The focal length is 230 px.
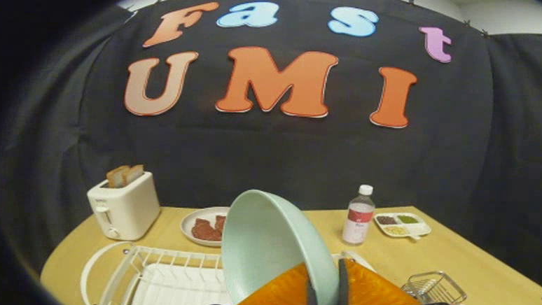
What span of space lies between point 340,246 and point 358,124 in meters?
0.436

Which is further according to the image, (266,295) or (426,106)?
(426,106)

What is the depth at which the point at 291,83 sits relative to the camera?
67.2cm

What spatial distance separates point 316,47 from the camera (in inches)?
25.45

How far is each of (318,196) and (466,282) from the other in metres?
0.551

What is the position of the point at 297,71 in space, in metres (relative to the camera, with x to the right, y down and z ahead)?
(0.068, -0.289, 0.663)

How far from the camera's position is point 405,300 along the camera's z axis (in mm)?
64

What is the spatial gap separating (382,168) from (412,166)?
0.126 meters

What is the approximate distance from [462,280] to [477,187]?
27.53 inches

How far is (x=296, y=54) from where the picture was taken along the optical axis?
65.2cm

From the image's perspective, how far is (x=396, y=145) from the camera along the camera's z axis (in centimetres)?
70.6

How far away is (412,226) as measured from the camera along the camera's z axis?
0.554 meters

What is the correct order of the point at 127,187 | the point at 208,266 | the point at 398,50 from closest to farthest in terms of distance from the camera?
the point at 208,266, the point at 127,187, the point at 398,50

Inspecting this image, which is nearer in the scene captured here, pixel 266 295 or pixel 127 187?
pixel 266 295

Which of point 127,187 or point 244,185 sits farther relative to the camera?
point 244,185

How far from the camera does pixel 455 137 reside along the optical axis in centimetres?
68.8

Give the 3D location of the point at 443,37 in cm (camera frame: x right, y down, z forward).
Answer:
(62.8, -57.5, 60.8)

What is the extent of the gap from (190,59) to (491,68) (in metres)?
1.229

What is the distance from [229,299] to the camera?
0.314m

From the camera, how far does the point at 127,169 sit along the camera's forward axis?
537 mm

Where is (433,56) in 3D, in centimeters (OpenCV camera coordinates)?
(56.5, -45.1, 63.1)

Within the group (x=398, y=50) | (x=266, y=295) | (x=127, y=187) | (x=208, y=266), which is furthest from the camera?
(x=398, y=50)

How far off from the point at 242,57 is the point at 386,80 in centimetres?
47.0
